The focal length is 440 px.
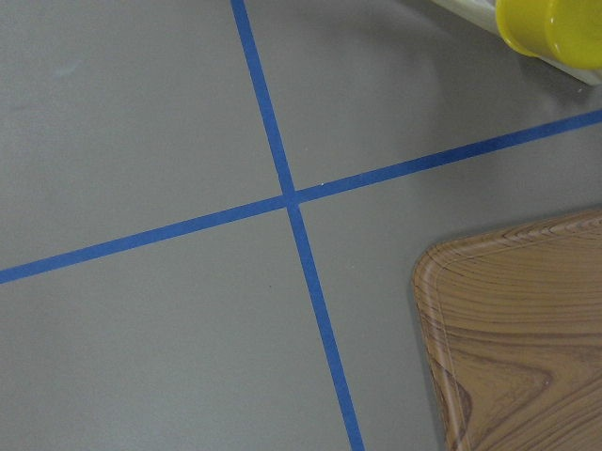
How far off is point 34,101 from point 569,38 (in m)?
0.37

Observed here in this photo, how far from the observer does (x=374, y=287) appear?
34.1 centimetres

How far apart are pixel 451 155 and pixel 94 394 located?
336 mm

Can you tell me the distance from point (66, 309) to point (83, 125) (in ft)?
0.47

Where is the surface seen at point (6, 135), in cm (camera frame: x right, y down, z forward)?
(-22.9, -7.1, 33.7)

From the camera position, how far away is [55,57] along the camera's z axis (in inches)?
13.20

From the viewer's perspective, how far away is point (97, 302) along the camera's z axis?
34.1 centimetres

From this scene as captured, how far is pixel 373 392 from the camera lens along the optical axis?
0.34m

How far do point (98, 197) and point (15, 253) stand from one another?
7.9cm

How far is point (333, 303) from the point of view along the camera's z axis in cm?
34.1

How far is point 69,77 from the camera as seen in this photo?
1.102ft

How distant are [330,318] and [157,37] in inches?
10.04

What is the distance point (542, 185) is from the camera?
338 millimetres

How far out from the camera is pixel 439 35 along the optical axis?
335 mm

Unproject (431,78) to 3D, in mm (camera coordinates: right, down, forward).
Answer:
(100, -115, 336)

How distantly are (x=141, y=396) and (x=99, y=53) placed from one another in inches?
10.60

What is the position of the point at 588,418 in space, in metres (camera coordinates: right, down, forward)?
(0.217, 0.145, 0.328)

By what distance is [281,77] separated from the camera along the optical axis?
336mm
